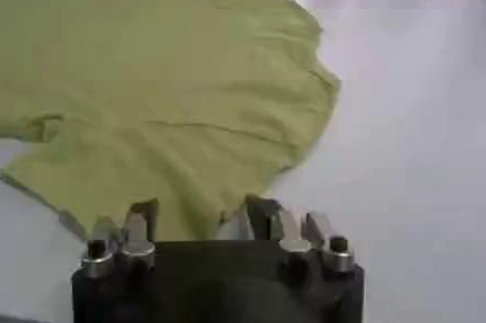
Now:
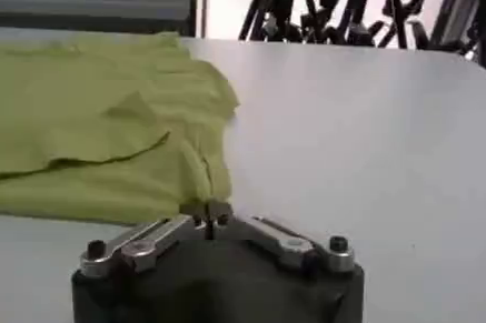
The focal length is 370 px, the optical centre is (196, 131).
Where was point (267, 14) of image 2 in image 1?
out of view
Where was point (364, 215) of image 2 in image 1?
[425, 113]
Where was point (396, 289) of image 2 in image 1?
[447, 152]
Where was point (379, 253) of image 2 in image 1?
[436, 134]
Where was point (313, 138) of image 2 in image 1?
[384, 63]
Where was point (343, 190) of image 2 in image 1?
[409, 97]
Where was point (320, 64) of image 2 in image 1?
[386, 9]
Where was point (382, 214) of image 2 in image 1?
[438, 113]
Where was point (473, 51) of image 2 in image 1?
out of view
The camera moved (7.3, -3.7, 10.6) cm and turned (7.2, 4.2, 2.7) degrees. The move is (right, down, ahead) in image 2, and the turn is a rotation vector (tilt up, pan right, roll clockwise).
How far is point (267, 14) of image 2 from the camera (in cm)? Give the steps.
Match in image 1: out of view, so can't triangulate
Depth ≈ 107.4 cm
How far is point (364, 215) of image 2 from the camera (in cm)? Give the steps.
Match in image 1: (425, 113)
Lens distortion: small
Without the rotation = (425, 113) rotated by (-7.2, -4.2, -2.7) degrees = (389, 150)
Parallax in y = 150 − 215 = -65 px
Pixels from centre = 150 − 131 = 19 px
Depth = (focal length × move down − pixels from centre × move ahead) / parallax = (370 × (-3.7) − 19 × 10.6) / (-65) = (-1369 − 201.4) / (-65) = -1570.4 / (-65) = 24.2 cm
